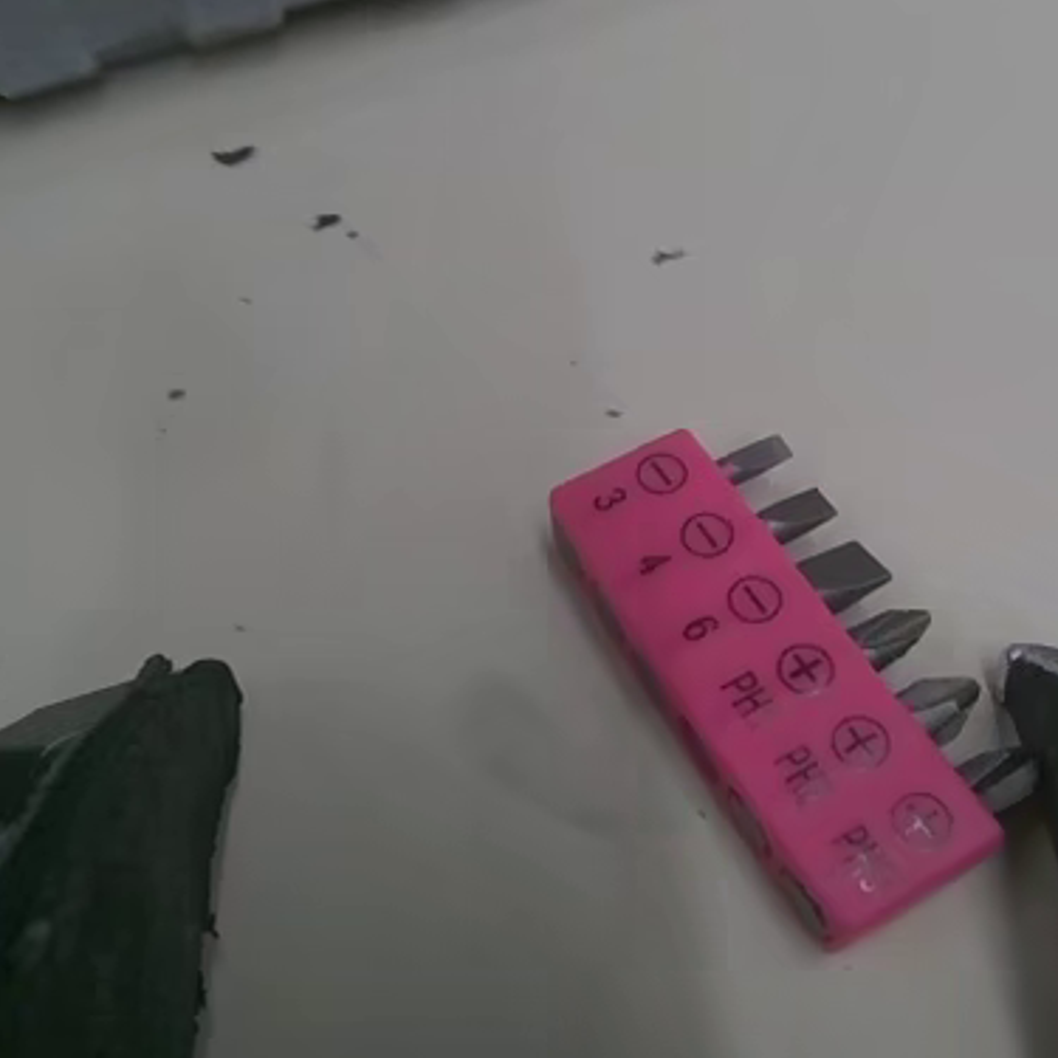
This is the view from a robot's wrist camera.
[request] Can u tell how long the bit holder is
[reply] about 4.6 cm
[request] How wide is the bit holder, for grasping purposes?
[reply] about 1.7 cm
